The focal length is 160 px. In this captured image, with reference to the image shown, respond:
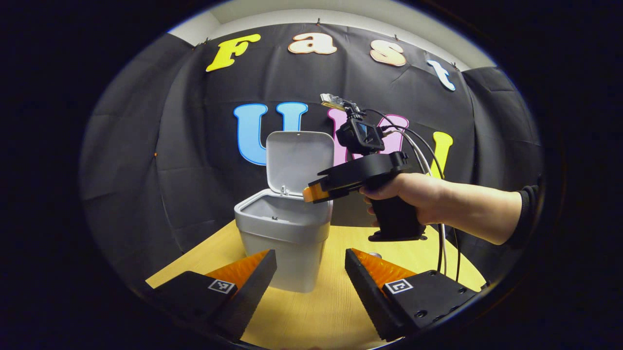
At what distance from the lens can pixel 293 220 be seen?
1.604 feet

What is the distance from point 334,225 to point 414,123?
70.0 centimetres

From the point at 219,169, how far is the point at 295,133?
0.53 meters

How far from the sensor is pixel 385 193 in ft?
0.54

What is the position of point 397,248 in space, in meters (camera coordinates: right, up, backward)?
(0.386, -0.352, -0.560)

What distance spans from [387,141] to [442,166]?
0.37m

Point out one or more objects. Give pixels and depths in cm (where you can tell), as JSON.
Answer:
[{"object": "yellow wooden table", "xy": [331, 310]}, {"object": "pop can", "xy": [375, 253]}, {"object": "grey desktop bin", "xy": [284, 243], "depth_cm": 26.7}]

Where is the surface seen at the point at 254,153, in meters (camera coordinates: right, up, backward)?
(-0.250, 0.130, -0.641)

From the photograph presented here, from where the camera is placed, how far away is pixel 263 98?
553 mm

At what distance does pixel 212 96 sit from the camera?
54.3 centimetres

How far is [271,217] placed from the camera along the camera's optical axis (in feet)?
1.56

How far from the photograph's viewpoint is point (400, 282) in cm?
6.3

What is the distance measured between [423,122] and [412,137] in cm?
11.4

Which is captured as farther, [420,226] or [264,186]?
[264,186]

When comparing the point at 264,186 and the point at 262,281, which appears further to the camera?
the point at 264,186

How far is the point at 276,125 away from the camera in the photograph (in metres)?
0.60

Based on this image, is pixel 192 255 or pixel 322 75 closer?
pixel 192 255

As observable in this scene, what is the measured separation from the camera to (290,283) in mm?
316
